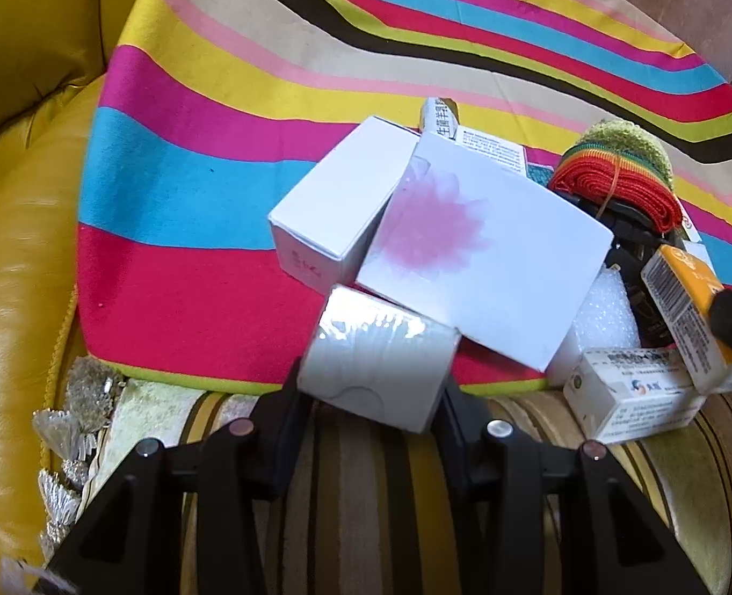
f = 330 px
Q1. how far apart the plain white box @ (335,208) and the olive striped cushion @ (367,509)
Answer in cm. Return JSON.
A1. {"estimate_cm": 10.7}

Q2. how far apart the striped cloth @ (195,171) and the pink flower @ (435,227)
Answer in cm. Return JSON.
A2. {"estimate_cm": 15.0}

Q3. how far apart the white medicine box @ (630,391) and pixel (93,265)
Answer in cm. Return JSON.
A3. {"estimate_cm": 24.9}

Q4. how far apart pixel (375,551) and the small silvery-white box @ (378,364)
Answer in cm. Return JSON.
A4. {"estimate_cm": 5.6}

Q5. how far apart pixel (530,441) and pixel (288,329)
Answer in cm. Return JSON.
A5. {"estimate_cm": 11.1}

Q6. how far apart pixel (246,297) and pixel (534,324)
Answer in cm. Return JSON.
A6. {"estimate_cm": 12.8}

